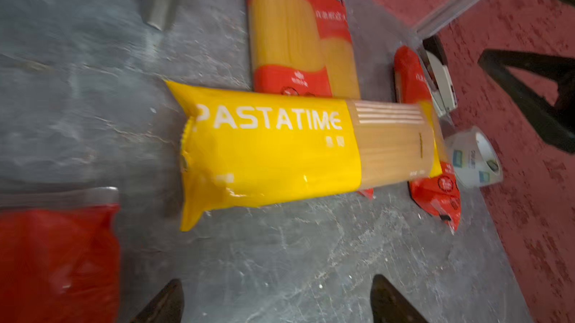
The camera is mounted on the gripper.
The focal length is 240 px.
Which way across the photo must the red bag at (25, 267) be dragged so that it reaches the yellow spaghetti pack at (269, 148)? Select right or left.
(A) left
(B) right
B
If the red bag at (25, 267) were slid to the yellow spaghetti pack, which way would it move in the image, down or up?
(A) up
(B) down
A
The yellow spaghetti pack is where the red bag at (25, 267) needs to go. Does it have to move closer to the camera or farther from the camera?
(A) farther
(B) closer
A
